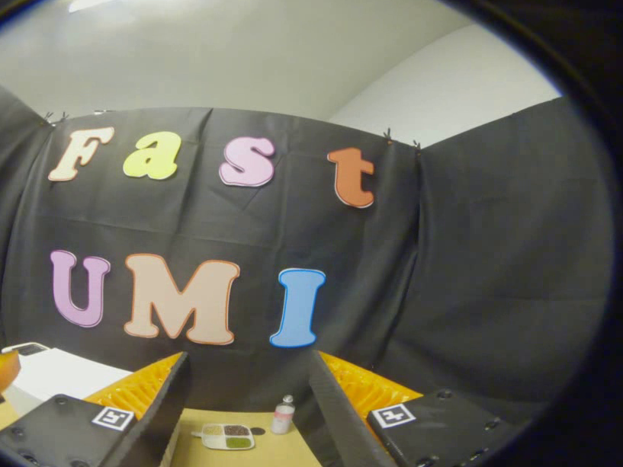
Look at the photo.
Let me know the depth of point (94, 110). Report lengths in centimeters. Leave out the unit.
128.0
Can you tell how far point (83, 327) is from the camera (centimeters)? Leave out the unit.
49.5
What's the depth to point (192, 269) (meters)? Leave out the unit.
0.705
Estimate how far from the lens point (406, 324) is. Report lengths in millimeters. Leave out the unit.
825
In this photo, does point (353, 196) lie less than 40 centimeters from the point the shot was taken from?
No.
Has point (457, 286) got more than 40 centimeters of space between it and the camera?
Yes.
